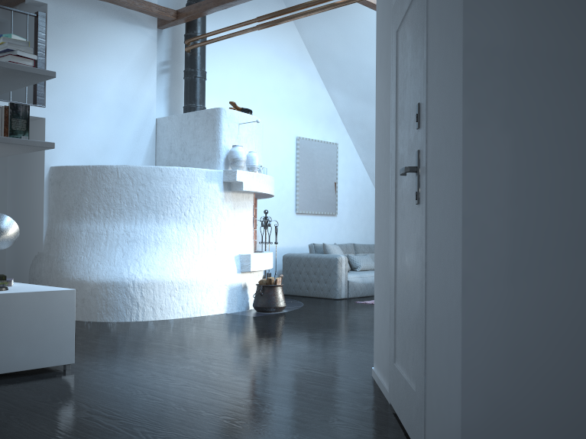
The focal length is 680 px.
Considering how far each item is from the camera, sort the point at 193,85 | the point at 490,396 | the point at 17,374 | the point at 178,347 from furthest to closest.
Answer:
1. the point at 193,85
2. the point at 178,347
3. the point at 17,374
4. the point at 490,396

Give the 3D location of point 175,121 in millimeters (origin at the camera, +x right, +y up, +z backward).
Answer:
(-1408, 1182, -8203)

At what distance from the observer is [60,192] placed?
24.2 feet

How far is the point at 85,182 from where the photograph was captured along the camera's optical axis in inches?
286

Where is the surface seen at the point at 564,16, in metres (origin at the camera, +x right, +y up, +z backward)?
(0.72, 0.54, -1.77)

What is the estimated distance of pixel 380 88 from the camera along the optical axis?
13.0 ft

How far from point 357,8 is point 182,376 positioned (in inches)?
277

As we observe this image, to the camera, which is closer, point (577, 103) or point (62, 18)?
point (577, 103)

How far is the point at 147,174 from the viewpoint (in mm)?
7235

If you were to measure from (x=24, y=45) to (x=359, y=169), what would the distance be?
26.0ft

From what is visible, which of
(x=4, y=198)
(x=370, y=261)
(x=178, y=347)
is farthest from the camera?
(x=370, y=261)

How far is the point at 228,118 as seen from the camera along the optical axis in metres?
7.74

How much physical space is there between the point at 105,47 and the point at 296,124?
344cm

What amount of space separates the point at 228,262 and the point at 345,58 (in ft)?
14.2

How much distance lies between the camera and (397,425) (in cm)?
305

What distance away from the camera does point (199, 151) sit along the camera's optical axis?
7.87 m

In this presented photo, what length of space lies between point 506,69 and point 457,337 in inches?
31.2

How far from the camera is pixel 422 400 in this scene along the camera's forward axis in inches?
100

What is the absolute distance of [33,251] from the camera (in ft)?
24.8

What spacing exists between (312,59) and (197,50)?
2.73m

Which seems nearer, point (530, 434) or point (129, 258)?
point (530, 434)

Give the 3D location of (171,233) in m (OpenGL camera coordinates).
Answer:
(-1.28, -0.15, -7.23)
